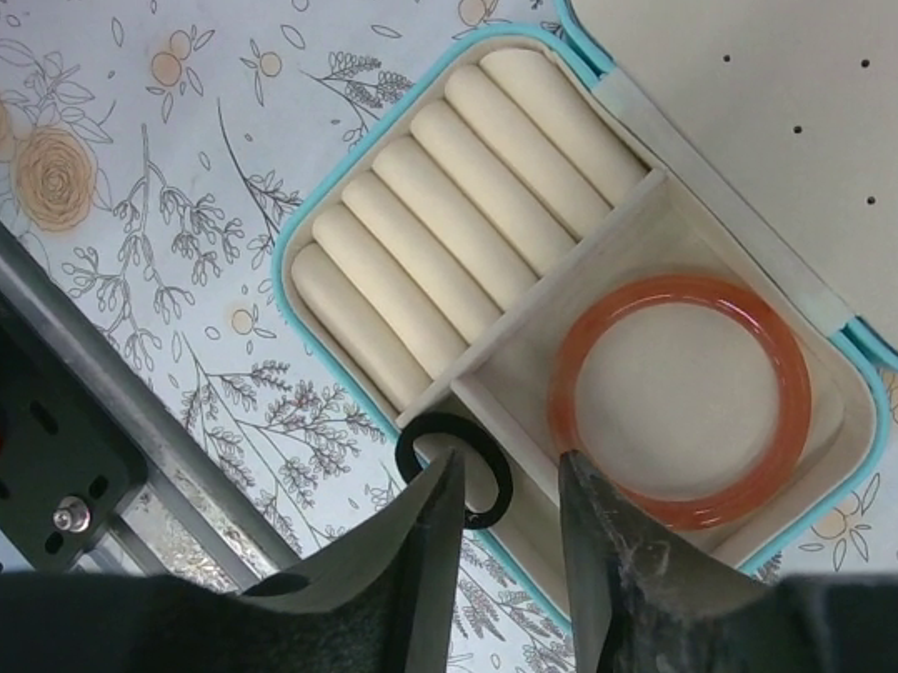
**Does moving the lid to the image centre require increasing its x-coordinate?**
No

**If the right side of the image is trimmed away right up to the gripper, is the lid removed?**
Yes

